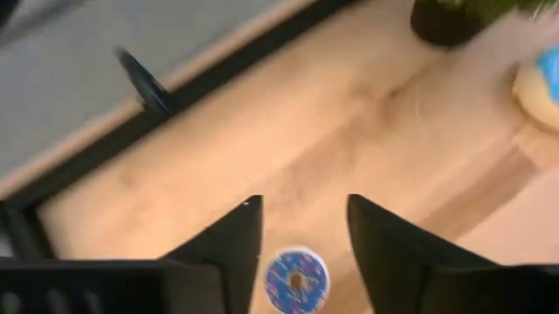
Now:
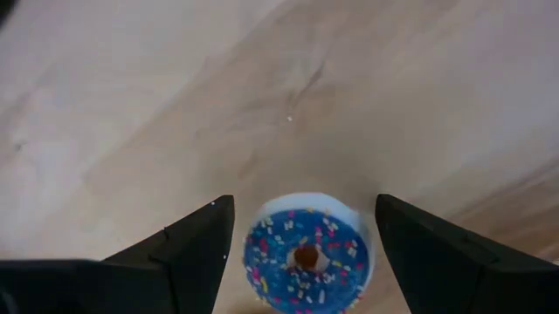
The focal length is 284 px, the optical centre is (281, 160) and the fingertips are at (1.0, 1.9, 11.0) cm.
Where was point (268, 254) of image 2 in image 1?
[279, 275]
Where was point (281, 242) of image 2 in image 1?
[285, 268]
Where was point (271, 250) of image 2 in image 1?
[280, 273]
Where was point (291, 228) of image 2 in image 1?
[290, 261]
